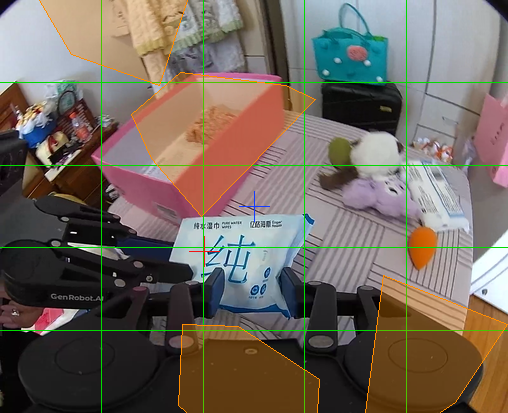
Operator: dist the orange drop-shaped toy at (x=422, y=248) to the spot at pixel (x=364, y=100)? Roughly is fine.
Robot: Approx. 80 cm.
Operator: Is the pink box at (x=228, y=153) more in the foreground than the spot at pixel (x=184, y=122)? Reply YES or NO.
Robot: YES.
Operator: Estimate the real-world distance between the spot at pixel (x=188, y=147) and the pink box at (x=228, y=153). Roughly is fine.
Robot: Approx. 18 cm.
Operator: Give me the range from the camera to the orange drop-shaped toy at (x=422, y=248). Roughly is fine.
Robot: Approx. 23 cm.
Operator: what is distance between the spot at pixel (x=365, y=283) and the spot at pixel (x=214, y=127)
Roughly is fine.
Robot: Approx. 36 cm.
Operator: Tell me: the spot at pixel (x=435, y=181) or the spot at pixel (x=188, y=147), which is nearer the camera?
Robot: The spot at pixel (x=435, y=181).
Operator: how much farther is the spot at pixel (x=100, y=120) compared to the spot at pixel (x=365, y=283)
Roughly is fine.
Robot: Approx. 78 cm.
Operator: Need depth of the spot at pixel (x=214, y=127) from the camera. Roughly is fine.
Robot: Approx. 42 cm.
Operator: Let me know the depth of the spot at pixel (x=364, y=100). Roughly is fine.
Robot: Approx. 79 cm.
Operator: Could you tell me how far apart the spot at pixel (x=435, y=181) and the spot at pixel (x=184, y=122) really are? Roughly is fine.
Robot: Approx. 50 cm.
